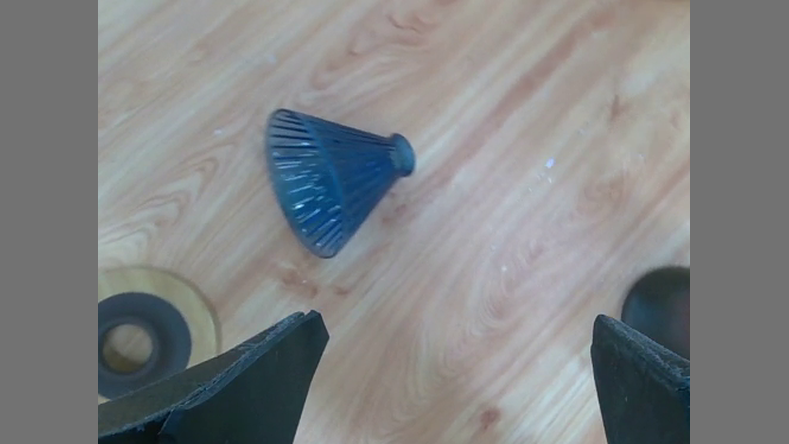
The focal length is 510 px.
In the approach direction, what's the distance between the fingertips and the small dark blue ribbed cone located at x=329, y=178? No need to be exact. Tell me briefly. 139 millimeters in the pointing direction.
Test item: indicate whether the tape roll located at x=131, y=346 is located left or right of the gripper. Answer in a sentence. That's left.
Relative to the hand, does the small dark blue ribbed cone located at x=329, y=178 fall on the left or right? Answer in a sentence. I'd say left.
